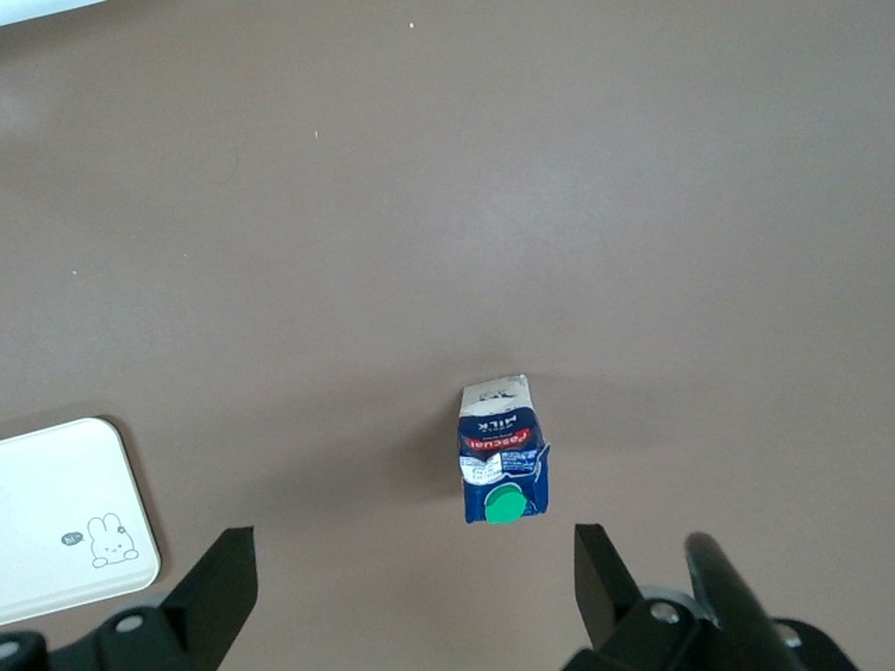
How far do the arm's fingertips sit from the green cap at pixel (505,502)? (in cm)
Answer: I estimate 28.1 cm.
